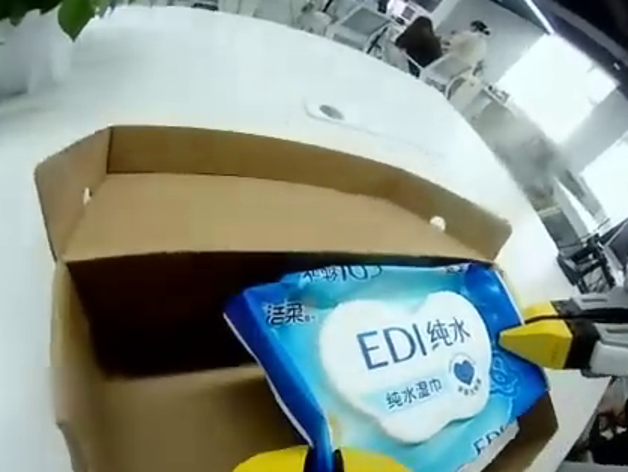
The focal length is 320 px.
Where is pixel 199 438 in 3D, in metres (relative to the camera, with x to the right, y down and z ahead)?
(-0.068, 0.111, 0.144)

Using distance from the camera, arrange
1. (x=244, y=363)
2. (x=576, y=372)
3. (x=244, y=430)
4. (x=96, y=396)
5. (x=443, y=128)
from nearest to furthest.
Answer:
(x=96, y=396) → (x=244, y=430) → (x=244, y=363) → (x=576, y=372) → (x=443, y=128)

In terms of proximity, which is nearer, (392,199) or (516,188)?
(392,199)

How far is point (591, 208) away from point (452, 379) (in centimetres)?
454.9

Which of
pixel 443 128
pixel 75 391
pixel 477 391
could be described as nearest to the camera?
pixel 75 391

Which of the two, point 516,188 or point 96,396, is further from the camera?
point 516,188

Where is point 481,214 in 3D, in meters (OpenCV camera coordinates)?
(0.152, -0.026, 0.262)

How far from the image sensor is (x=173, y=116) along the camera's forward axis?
0.324 meters

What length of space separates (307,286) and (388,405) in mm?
61

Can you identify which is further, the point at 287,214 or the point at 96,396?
the point at 287,214

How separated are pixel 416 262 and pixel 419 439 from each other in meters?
0.107

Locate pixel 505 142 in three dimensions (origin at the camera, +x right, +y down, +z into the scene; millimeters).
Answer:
(2717, -1514, 3882)

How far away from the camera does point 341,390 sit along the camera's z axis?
4.39 inches

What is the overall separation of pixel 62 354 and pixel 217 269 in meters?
0.076

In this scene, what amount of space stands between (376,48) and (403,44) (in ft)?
1.225

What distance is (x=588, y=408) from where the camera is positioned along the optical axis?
1.151 ft

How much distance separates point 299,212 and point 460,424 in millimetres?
158

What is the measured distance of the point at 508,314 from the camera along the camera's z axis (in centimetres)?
17.0

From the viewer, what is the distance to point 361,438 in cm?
10.2

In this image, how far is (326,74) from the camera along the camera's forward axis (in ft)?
1.995

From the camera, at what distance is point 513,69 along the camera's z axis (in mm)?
3669

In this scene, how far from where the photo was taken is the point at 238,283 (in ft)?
0.483

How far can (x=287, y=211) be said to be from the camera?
206 mm
